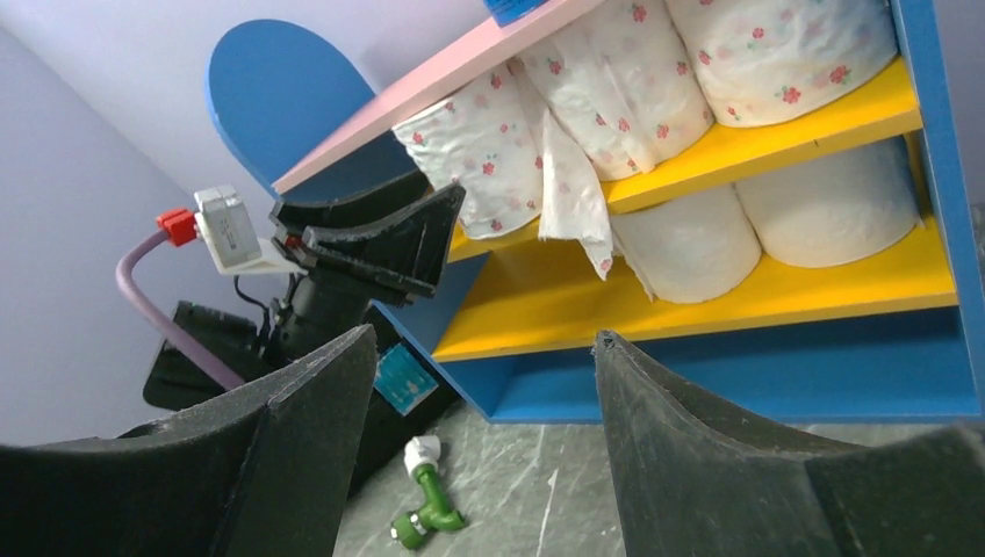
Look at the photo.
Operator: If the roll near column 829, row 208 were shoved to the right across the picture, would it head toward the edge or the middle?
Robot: The edge.
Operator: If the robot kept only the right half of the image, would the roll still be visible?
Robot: Yes.
